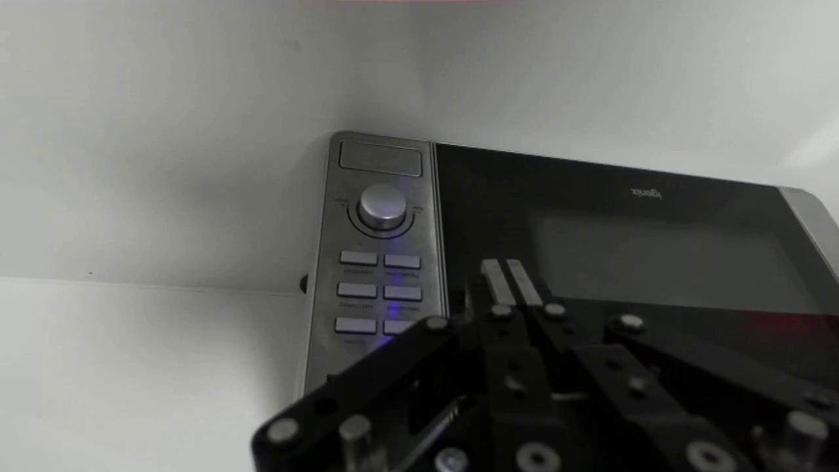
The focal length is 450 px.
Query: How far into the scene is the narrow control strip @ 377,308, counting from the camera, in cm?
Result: 25.8cm
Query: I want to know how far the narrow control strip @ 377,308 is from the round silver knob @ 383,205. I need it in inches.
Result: 2.6in
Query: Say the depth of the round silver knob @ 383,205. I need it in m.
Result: 0.285m
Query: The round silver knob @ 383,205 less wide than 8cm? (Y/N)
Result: Y
